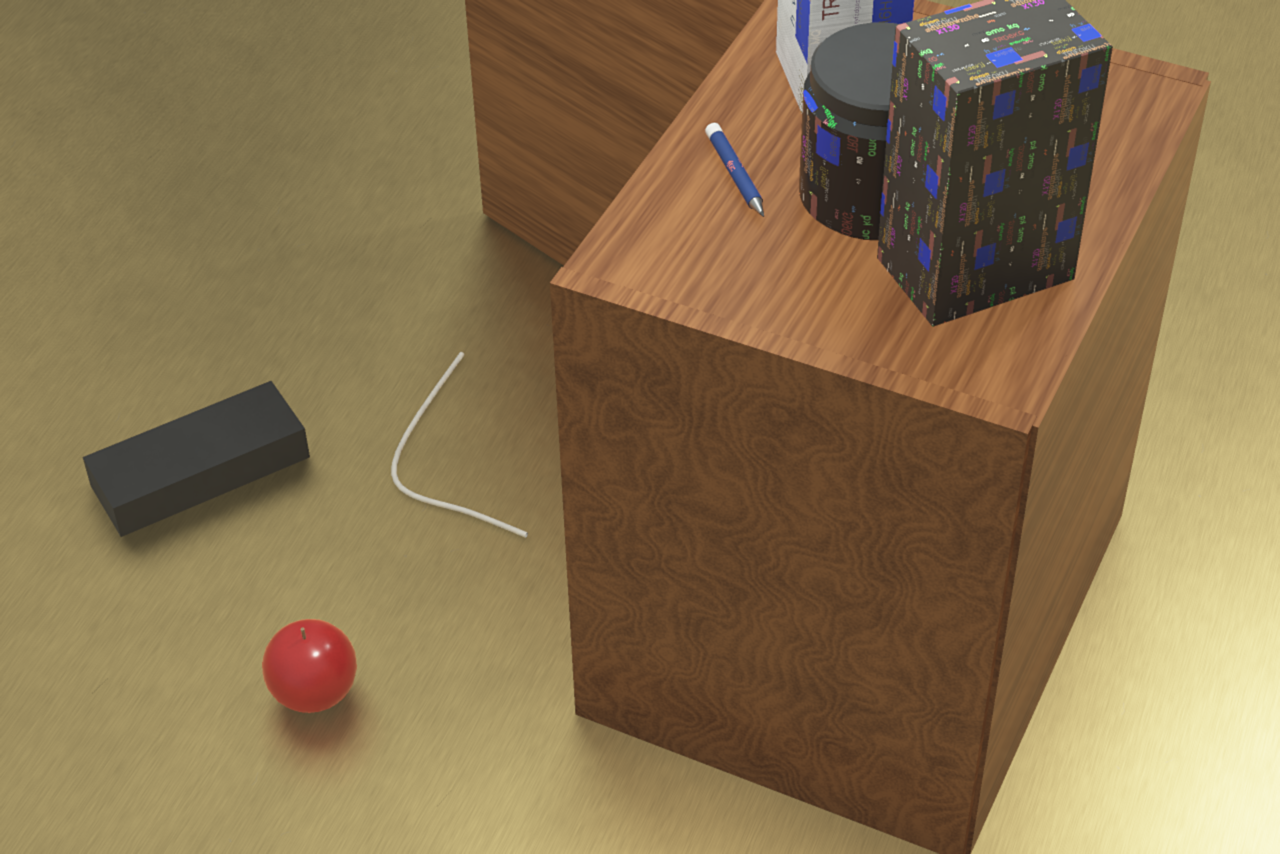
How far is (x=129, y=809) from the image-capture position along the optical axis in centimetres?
151.7

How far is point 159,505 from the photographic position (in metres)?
1.690

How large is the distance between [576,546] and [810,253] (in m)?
0.265

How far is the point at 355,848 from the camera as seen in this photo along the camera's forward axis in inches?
58.76

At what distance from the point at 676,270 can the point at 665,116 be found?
415 mm

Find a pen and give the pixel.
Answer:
(735, 168)

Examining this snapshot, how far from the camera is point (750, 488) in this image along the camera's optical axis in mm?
1320

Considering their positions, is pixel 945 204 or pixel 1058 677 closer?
pixel 945 204

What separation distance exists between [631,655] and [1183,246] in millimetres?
694

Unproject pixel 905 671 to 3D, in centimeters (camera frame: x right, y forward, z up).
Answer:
(16.2, 137.0, -14.9)

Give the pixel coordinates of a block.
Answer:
[196, 457]

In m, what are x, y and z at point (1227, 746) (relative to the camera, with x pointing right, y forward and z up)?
(0.403, 1.540, -0.219)

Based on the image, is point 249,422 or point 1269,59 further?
point 1269,59

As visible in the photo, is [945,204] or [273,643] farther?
[273,643]

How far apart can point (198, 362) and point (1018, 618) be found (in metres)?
0.772

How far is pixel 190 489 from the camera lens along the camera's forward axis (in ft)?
5.569

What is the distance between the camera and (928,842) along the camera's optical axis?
4.854ft

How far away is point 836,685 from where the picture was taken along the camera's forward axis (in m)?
1.410

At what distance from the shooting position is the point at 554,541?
5.512 feet
